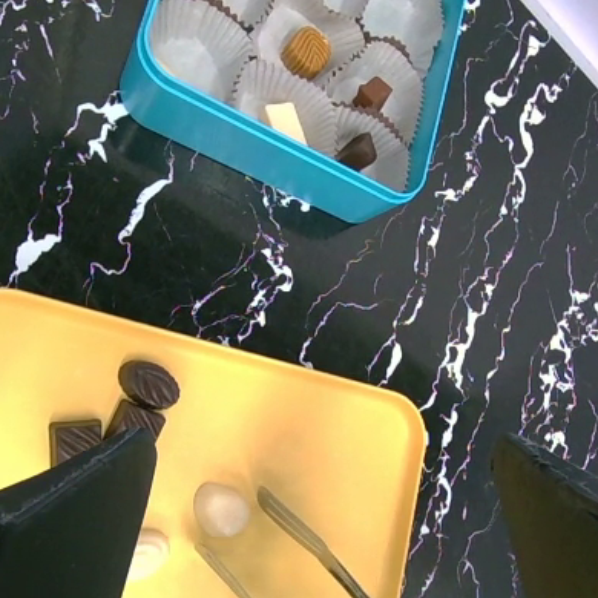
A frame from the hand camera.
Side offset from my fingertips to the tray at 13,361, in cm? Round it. 17 cm left to line up with the tray at 13,361.
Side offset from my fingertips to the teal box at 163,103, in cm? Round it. 9 cm left to line up with the teal box at 163,103.
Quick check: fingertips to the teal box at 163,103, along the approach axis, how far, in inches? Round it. About 9 in.
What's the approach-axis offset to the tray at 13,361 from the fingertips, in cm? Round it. Around 12 cm to go.
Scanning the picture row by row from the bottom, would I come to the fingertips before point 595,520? No.
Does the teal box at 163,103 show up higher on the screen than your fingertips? Yes.
